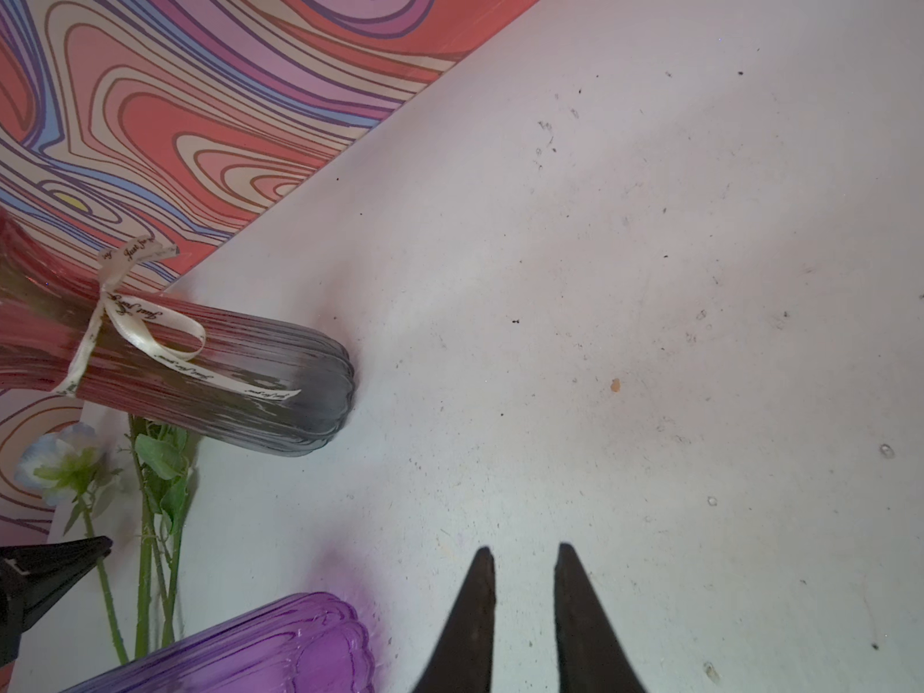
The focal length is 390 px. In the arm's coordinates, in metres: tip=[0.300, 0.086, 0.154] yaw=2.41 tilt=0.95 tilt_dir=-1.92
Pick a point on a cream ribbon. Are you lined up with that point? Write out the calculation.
Cream ribbon: pixel (130, 311)
Going straight down, the gripper lands at: (632, 538)
Error right in the image: about -0.228 m
Error up in the image: about 0.111 m
Image right, in the arm's axes = (cos(yaw), sin(yaw)) = (cos(2.41), sin(2.41)) = (-0.744, 0.668)
Image up, in the arm's axes = (-sin(yaw), cos(yaw)) = (-0.668, -0.744)
Move = error right * image right + error up * image up = -0.228 * (-0.744, 0.668) + 0.111 * (-0.668, -0.744) = (0.095, -0.235) m
Goal = tip + move = (0.300, 0.086) + (0.095, -0.235) = (0.395, -0.149) m
Distance to move = sqrt(0.095^2 + (-0.235)^2) = 0.253 m
Lined up (within 0.02 m)? 0.253 >= 0.02, so no
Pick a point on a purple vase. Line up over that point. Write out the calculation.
Purple vase: pixel (295, 645)
Going straight down, the gripper lands at: (632, 538)
Error right in the image: about -0.185 m
Error up in the image: about -0.053 m
Image right, in the arm's axes = (cos(yaw), sin(yaw)) = (cos(2.41), sin(2.41)) = (-0.744, 0.668)
Image up, in the arm's axes = (-sin(yaw), cos(yaw)) = (-0.668, -0.744)
Move = error right * image right + error up * image up = -0.185 * (-0.744, 0.668) + (-0.053) * (-0.668, -0.744) = (0.173, -0.084) m
Goal = tip + move = (0.300, 0.086) + (0.173, -0.084) = (0.473, 0.002) m
Distance to move = sqrt(0.173^2 + (-0.084)^2) = 0.192 m
Lined up to begin with (within 0.02 m)? 0.192 >= 0.02, so no
